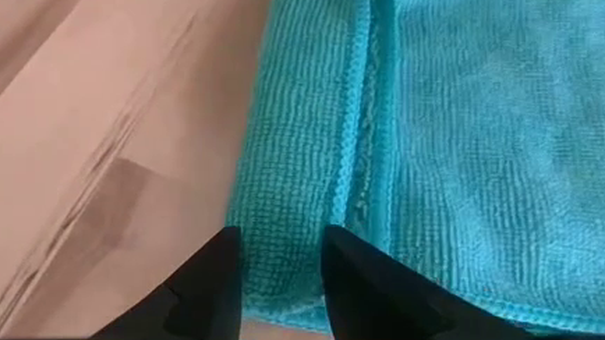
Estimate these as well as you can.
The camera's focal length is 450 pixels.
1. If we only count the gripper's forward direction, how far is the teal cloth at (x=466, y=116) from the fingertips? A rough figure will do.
4 cm
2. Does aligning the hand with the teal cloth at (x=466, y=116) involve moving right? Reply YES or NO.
YES
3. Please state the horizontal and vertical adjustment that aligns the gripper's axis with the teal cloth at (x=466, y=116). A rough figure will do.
6 cm right, then 2 cm up
